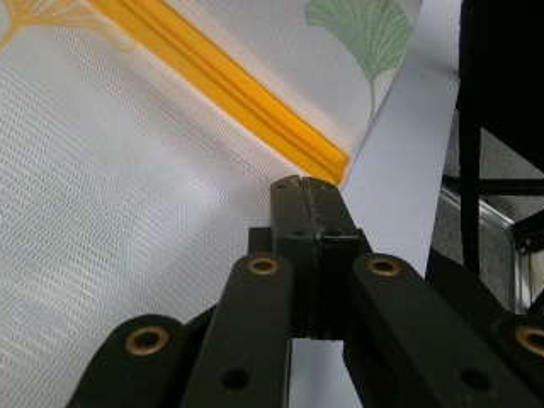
Prompt: From where this photo was taken, how far away is the spot at x=41, y=349? Report lengths in cm.
Response: 7.6 centimetres.

Prompt: What is the distance between the camera and the spot at x=536, y=277? Report lengths in cm.
Response: 106.5 centimetres.

Prompt: Is the spot at x=187, y=332 in front of the spot at x=381, y=199, as seen from the camera?
Response: Yep.

